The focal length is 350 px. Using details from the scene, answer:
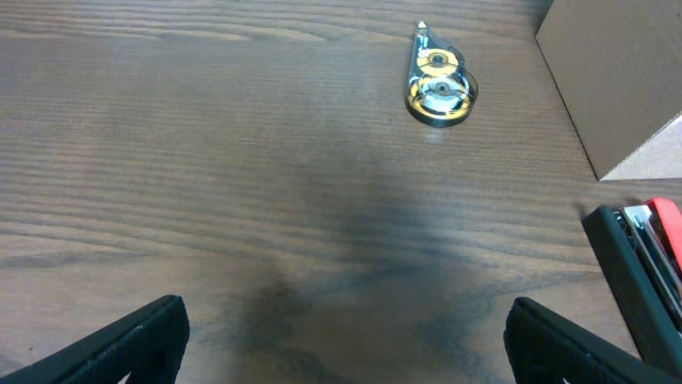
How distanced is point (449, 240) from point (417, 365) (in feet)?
0.218

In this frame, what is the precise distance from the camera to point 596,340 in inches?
2.69

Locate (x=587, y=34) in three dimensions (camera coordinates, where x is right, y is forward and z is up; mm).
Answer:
(148, 209, 96)

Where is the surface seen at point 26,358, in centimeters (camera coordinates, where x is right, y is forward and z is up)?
(-15.4, 16.6, -8.0)

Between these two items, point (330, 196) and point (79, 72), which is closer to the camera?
point (330, 196)

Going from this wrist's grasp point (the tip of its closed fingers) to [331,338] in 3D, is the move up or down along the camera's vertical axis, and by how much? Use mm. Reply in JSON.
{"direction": "down", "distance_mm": 37}

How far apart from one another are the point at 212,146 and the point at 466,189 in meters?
0.163

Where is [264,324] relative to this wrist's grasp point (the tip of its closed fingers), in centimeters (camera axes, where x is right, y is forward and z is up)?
(-3.9, 7.7, -3.2)

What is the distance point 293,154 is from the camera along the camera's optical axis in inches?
8.73

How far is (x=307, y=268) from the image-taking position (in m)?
0.185

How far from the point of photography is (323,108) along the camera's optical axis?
240 millimetres

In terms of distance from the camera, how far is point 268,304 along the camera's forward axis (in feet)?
0.580

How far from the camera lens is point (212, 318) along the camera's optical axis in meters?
0.174

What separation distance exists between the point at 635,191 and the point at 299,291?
0.204 metres

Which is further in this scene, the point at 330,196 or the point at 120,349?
the point at 330,196

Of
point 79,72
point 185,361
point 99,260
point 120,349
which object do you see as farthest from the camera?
point 79,72

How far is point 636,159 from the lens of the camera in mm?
185

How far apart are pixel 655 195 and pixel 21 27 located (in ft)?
1.595

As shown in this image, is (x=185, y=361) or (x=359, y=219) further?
(x=359, y=219)

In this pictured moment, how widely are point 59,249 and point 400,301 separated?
191mm

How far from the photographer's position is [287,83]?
9.94 inches

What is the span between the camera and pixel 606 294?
0.175 meters

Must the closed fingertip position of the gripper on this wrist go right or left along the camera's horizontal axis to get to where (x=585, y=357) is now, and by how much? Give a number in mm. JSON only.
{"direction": "right", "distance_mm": 46}

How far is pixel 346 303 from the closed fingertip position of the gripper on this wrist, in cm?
8.4

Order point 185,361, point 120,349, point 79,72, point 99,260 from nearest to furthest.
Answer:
point 120,349 < point 185,361 < point 99,260 < point 79,72

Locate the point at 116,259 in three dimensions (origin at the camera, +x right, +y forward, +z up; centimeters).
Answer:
(-12.6, 19.0, -3.7)
